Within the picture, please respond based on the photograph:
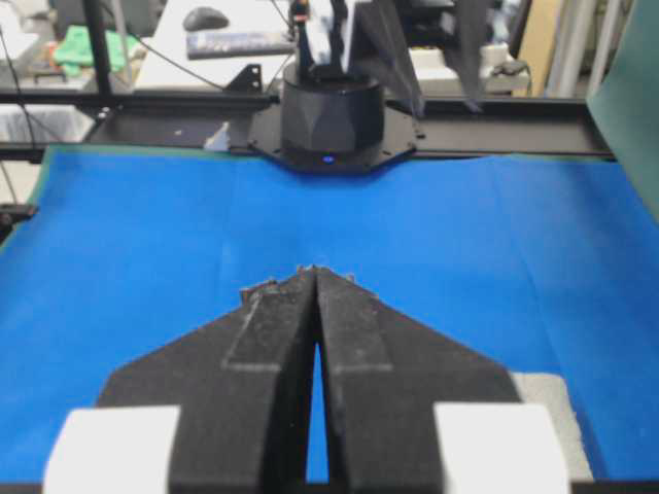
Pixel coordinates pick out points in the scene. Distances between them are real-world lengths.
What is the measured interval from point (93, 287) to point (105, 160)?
240 millimetres

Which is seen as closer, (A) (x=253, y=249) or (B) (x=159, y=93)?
(A) (x=253, y=249)

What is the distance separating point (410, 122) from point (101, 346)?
19.63 inches

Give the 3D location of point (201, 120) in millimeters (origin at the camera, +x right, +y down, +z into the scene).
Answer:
(-162, -178, 874)

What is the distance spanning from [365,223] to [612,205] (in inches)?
10.99

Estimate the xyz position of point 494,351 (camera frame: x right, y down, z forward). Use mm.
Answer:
(136, 76, 538)

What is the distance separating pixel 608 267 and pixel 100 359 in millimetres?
465

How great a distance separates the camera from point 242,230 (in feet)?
2.186

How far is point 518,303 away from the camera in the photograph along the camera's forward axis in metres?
0.590

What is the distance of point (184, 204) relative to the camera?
0.702 meters

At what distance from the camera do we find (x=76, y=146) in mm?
797

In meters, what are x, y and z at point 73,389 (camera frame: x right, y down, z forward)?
(-0.184, 0.097, 0.488)

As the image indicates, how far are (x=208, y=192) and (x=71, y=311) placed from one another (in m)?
0.217

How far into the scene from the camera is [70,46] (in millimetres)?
2518

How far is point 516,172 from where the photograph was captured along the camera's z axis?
2.575 ft

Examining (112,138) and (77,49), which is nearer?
(112,138)

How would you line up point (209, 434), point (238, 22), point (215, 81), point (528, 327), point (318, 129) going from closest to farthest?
point (209, 434)
point (528, 327)
point (318, 129)
point (215, 81)
point (238, 22)

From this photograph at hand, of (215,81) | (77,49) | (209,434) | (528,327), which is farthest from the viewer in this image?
(77,49)

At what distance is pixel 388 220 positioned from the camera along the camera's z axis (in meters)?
0.691

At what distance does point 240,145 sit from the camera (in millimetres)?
817

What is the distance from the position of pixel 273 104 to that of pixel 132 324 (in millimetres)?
453

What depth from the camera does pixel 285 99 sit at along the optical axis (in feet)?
2.524

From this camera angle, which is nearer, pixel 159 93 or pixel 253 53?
pixel 159 93
